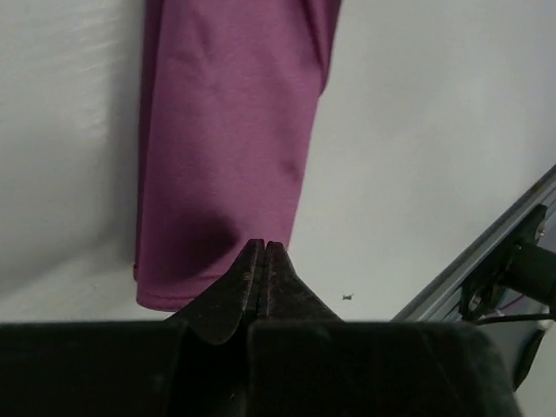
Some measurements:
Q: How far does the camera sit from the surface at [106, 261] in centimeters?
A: 16.1 cm
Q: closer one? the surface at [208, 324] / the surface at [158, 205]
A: the surface at [208, 324]
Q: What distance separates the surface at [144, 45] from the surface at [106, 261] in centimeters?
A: 8.4 cm
